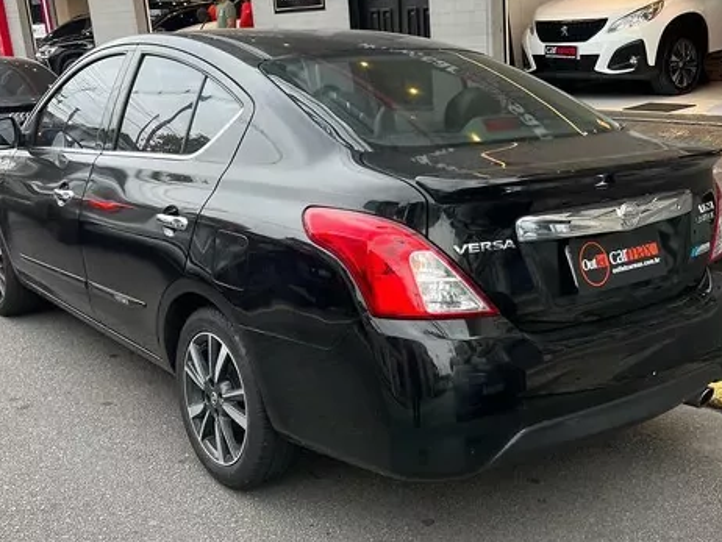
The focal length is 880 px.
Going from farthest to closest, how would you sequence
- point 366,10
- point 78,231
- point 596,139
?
point 366,10 > point 78,231 > point 596,139

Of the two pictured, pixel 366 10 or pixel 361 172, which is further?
pixel 366 10

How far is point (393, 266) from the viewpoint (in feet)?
8.09

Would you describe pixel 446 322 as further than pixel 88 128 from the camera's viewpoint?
No

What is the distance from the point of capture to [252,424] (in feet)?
9.86

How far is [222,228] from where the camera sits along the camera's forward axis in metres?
2.98

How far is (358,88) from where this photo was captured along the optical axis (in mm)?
3205

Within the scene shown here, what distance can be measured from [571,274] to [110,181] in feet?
6.74

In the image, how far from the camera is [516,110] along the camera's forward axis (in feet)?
10.9

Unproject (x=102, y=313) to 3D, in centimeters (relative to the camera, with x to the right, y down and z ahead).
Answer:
(-116, 19, 393)

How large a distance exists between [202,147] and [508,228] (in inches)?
52.6

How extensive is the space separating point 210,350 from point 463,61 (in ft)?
5.33

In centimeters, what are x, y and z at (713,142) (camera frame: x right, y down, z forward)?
(312, -114, 777)

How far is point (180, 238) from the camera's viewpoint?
3194 mm

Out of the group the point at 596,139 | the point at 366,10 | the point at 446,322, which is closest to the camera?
the point at 446,322

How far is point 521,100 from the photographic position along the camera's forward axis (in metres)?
3.43

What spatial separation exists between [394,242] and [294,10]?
36.8ft

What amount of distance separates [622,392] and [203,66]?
6.49 ft

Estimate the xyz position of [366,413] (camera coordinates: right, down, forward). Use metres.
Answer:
(0.02, 0.42, 2.56)

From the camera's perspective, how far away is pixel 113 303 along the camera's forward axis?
3.78m

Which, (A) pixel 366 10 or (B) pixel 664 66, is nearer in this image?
(B) pixel 664 66

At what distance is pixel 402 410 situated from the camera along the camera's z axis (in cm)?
247

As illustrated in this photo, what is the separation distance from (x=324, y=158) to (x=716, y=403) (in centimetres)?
211
